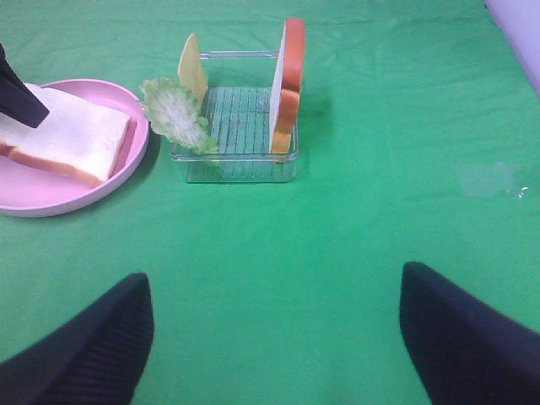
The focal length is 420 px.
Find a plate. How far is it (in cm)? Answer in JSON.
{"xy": [30, 191], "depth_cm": 45.5}
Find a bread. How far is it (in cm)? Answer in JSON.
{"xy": [76, 143], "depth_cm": 46.8}
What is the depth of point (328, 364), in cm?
33.6
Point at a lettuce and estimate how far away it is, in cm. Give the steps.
Position in the image: (171, 105)
Edge pixels: (156, 78), (194, 152)
Size in the image = sqrt((194 - 156)^2 + (152 - 78)^2) = 83 px
Physical size ≈ 8.8 cm
Distance = focal length * physical size / size in the image = 420 * 8.8 / 83 = 44.5 cm
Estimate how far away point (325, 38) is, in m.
0.641
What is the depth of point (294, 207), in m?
0.436
